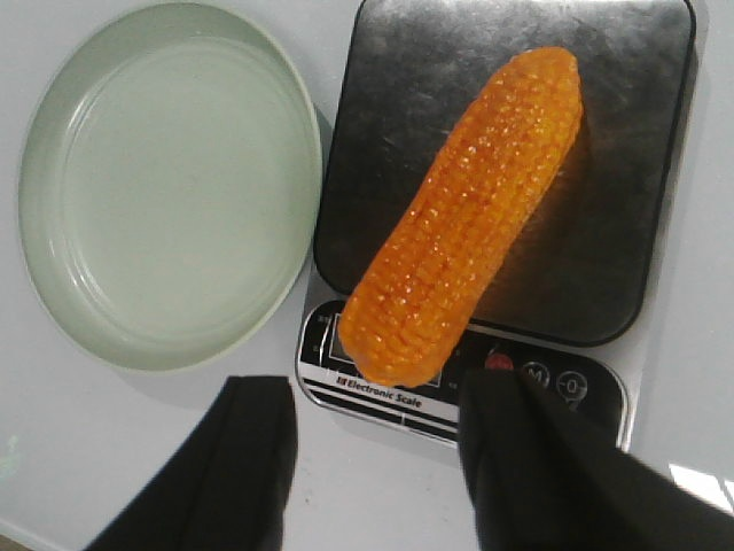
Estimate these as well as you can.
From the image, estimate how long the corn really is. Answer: 13.9 centimetres
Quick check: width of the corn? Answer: 3.9 centimetres
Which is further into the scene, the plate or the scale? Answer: the plate
